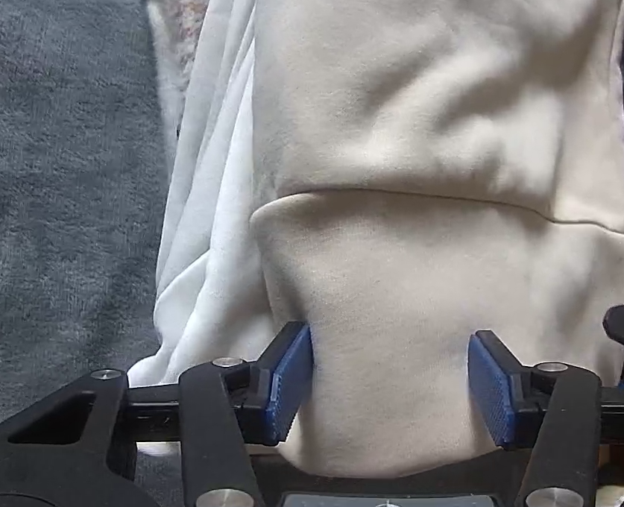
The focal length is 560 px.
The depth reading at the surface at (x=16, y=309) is 0.294 m.
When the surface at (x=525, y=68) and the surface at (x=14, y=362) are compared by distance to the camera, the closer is the surface at (x=525, y=68).
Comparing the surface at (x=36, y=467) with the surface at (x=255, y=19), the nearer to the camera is the surface at (x=36, y=467).
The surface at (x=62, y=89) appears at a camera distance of 0.309 m.
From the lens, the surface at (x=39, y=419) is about 0.091 m away.
